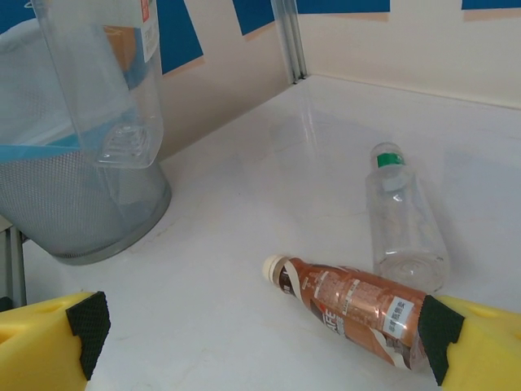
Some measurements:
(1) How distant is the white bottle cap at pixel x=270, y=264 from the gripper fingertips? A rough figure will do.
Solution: My estimate: 241 mm.
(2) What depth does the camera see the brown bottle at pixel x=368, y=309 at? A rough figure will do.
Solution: 239 mm or so.
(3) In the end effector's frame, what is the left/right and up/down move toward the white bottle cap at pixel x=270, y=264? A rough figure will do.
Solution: Move the gripper 9 mm to the right and 141 mm down.
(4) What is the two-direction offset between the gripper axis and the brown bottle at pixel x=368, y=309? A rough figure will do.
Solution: The alignment correction needed for the brown bottle at pixel x=368, y=309 in the gripper's own frame is 80 mm to the right and 111 mm down.
